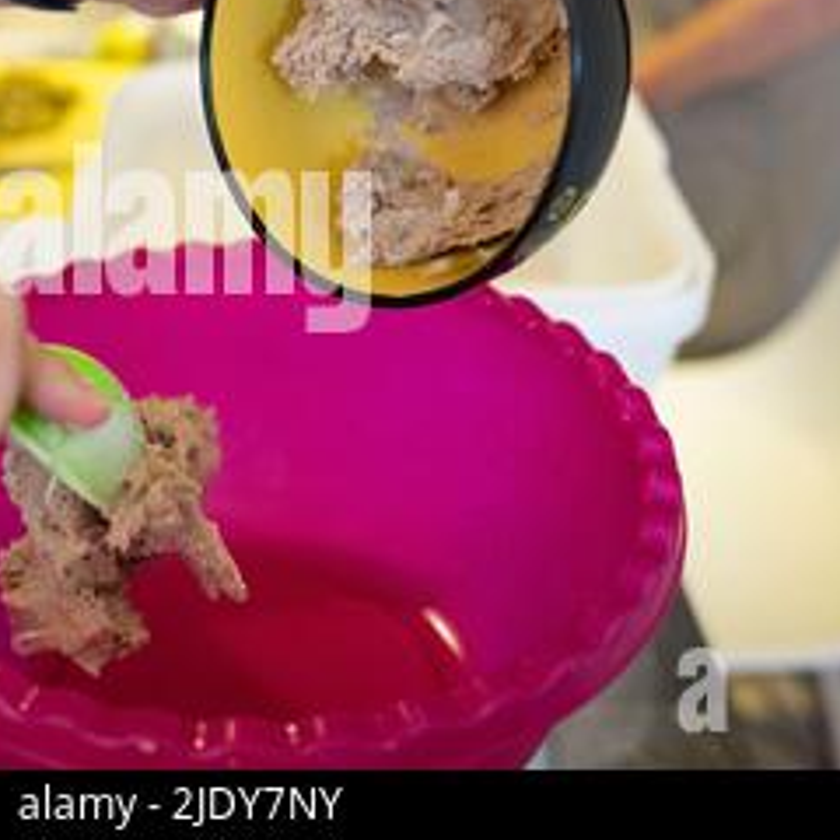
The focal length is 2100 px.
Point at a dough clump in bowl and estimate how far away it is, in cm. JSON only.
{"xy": [425, 50], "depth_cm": 66.2}
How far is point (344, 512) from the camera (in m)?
0.765
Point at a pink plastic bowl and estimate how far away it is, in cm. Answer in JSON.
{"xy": [341, 533], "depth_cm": 76.4}
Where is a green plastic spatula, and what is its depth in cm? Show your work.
Location: (85, 446)
Edges: (71, 348), (103, 512)
Size in pixels = √((103 - 71)² + (512 - 348)²) = 167 px
True size ≈ 5.0 cm
Depth = focal length · true size / size in pixels = 2100 · 5.0 / 167 = 62.9 cm
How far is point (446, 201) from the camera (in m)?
0.664
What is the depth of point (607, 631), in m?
0.589
